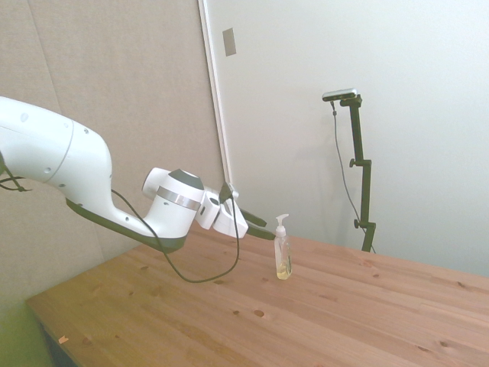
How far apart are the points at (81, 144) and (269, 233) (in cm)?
48.6
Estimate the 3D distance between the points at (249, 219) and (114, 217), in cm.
40.0
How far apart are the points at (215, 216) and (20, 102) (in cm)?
41.5
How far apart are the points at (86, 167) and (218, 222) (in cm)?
31.5
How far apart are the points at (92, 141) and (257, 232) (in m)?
0.442
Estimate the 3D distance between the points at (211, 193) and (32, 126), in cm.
40.9
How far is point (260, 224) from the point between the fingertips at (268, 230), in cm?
4.0
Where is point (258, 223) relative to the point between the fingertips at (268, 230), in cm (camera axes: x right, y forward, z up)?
-2.6, 3.1, 1.5
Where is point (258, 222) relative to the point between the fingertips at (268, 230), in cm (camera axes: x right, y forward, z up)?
-2.6, 3.0, 1.7
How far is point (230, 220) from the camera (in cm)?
69.6
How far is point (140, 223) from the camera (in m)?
0.593
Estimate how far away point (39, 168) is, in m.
0.436
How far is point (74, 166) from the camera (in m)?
0.460
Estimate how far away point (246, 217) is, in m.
0.850
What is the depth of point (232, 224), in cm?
69.9
